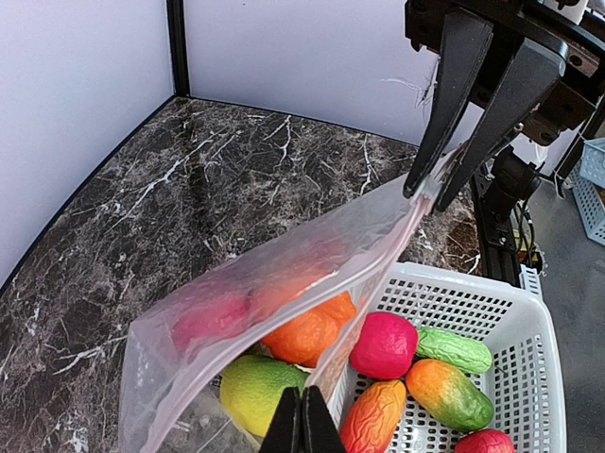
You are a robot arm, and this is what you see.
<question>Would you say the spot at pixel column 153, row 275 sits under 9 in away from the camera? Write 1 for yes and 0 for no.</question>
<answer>0</answer>
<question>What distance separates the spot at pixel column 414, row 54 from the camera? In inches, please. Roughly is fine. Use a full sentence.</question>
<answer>From the lens, the spot at pixel column 414, row 54 is about 23 in away.</answer>
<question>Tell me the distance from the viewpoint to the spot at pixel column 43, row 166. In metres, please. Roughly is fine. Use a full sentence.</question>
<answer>Measured from the camera, the spot at pixel column 43, row 166 is 0.43 m away.</answer>
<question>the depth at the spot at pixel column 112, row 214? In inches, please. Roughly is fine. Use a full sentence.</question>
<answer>The depth of the spot at pixel column 112, row 214 is 19 in.</answer>
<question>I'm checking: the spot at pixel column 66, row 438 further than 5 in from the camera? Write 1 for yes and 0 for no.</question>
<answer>1</answer>
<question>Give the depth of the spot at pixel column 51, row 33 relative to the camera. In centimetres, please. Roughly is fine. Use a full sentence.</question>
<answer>Measured from the camera, the spot at pixel column 51, row 33 is 35 cm away.</answer>
